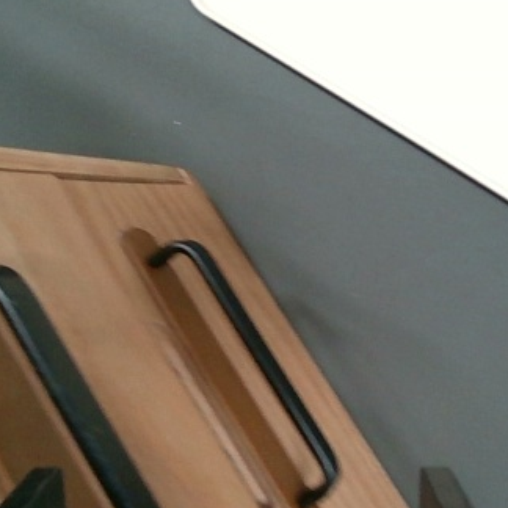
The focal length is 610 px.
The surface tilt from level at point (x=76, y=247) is 90°.
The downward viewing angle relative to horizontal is 66°.
